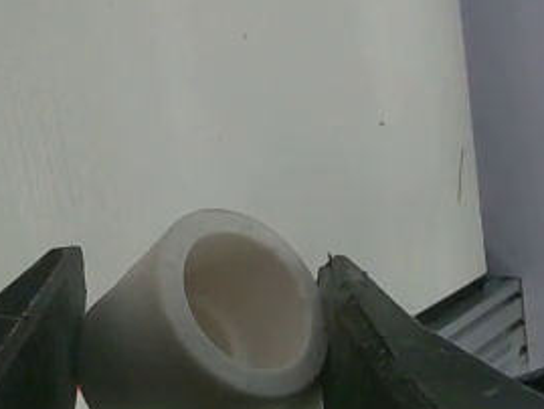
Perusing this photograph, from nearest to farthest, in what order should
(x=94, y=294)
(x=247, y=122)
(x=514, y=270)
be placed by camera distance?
(x=94, y=294) → (x=247, y=122) → (x=514, y=270)

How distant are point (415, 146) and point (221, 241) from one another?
1.911 ft

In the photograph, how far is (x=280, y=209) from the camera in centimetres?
56.6

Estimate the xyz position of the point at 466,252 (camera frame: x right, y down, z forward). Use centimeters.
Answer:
(18.2, 4.4, 77.1)

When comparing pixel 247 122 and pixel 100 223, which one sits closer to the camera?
pixel 100 223

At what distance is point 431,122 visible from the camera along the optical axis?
719mm

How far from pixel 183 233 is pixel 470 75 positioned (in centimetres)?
73.4

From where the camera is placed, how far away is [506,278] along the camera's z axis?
83.7 cm

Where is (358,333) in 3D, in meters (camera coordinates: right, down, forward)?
(0.011, 0.017, 0.108)

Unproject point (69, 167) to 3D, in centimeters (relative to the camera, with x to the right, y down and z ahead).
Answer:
(-11.3, -2.1, 43.1)

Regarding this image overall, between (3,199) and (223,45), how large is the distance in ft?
0.623

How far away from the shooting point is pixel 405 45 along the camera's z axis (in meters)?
0.685

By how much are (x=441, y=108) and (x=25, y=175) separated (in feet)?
1.432

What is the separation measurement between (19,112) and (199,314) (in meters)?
0.297

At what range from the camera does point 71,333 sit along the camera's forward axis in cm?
13.1

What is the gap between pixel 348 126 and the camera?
0.626m

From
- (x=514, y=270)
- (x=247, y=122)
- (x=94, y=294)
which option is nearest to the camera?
(x=94, y=294)

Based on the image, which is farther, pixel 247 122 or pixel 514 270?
pixel 514 270

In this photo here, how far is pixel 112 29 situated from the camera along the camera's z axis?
0.451m

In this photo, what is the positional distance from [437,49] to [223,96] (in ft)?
0.925

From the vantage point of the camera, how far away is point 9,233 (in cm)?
40.4

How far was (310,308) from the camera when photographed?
0.135 m

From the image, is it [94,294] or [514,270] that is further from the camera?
[514,270]
